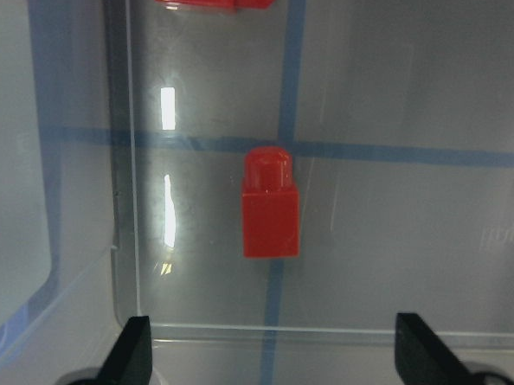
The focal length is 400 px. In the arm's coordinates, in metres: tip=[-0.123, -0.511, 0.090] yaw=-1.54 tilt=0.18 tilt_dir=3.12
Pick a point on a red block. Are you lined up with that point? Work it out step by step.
Red block: at (270, 203)
Where the gripper would land: (262, 245)
Offset right in the picture ≈ 0.005 m
Offset up in the picture ≈ 0.024 m
Picture right, in the arm's axes = (cos(yaw), sin(yaw)) = (cos(-1.54), sin(-1.54)) = (0.031, -1.000)
Picture up, in the arm's axes = (-sin(yaw), cos(yaw)) = (1.000, 0.031)
Move = offset right * picture right + offset up * picture up = 0.005 * (0.031, -1.000) + 0.024 * (1.000, 0.031) = (0.024, -0.004) m
Target = tip + move = (-0.123, -0.511) + (0.024, -0.004) = (-0.099, -0.515) m
Distance to move = sqrt(0.024^2 + (-0.004)^2) = 0.024 m
Lined up (within 0.02 m)? 0.024 >= 0.02, so no
